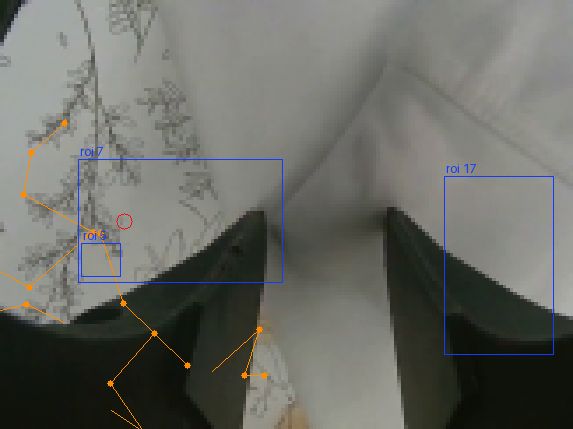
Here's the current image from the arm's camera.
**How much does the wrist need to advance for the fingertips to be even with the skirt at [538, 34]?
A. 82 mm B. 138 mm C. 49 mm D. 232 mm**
C

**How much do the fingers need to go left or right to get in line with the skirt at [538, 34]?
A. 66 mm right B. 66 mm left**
A

